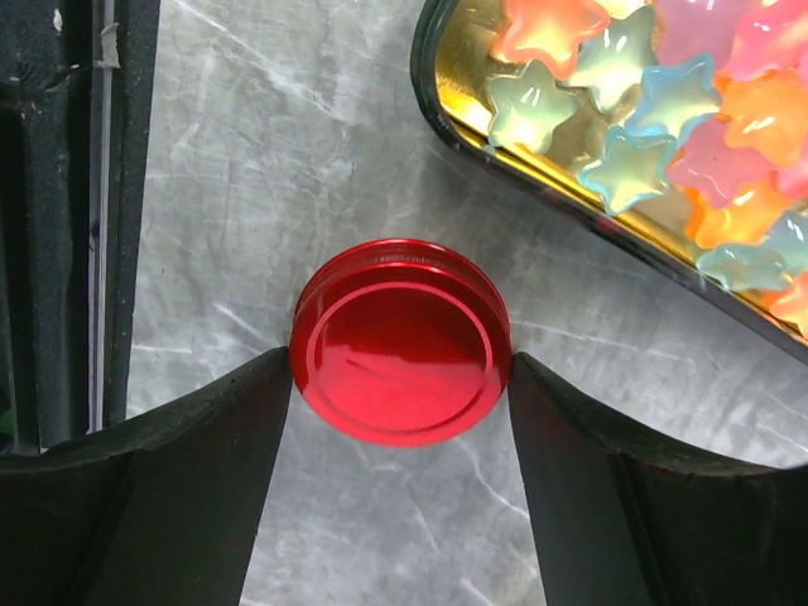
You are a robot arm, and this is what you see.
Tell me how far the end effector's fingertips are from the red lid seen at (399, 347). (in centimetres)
1.5 centimetres.
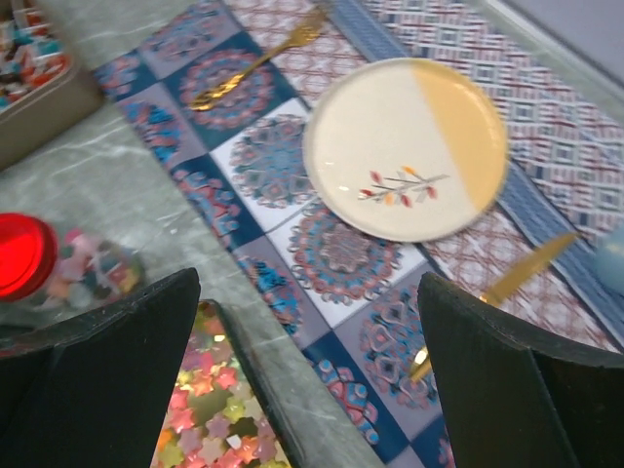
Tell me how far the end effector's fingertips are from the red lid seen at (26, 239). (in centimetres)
23.5 centimetres.
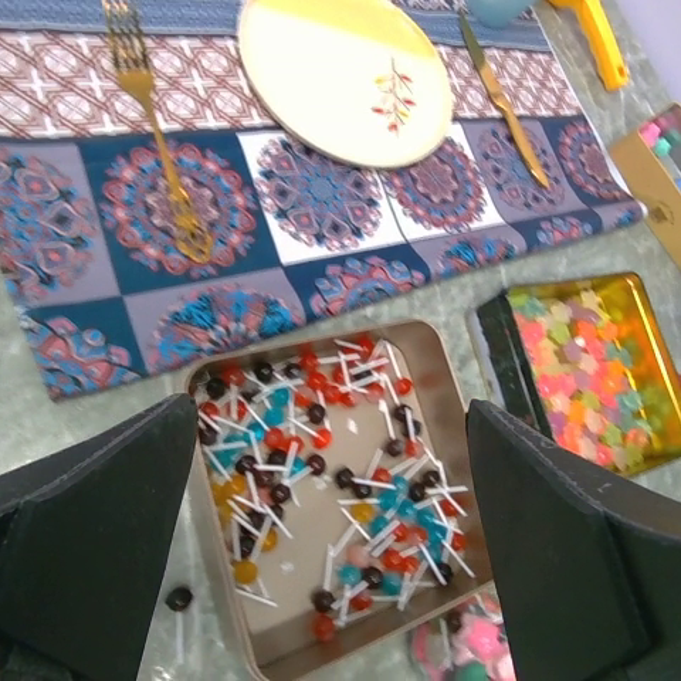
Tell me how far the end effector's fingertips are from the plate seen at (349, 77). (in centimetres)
43.5 centimetres.
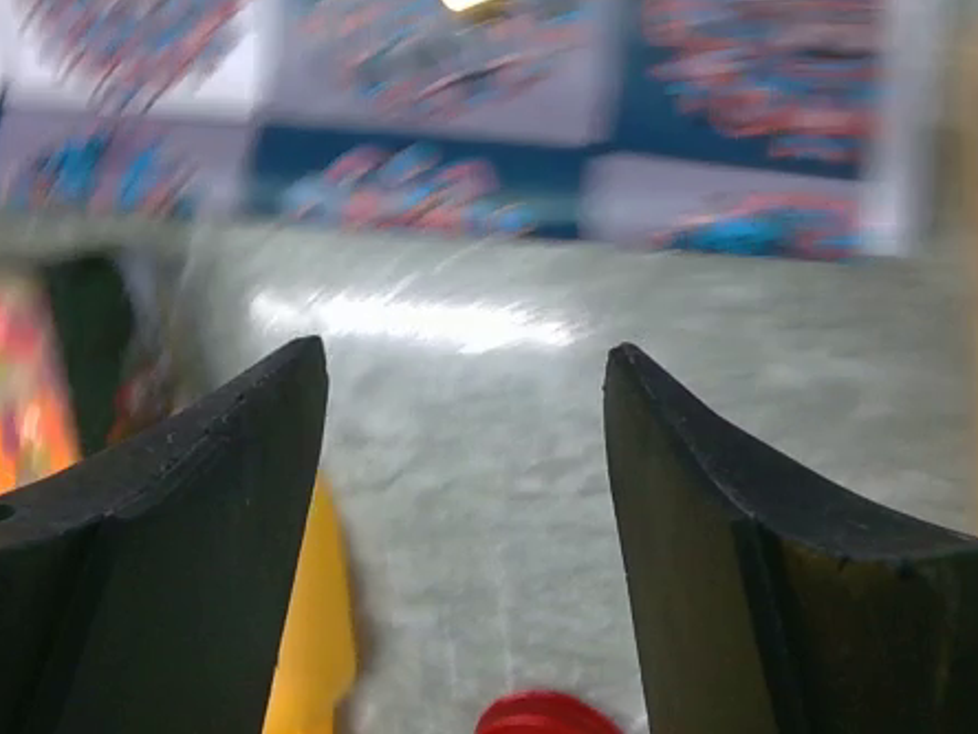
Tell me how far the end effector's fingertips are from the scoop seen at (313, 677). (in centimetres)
22.3 centimetres.
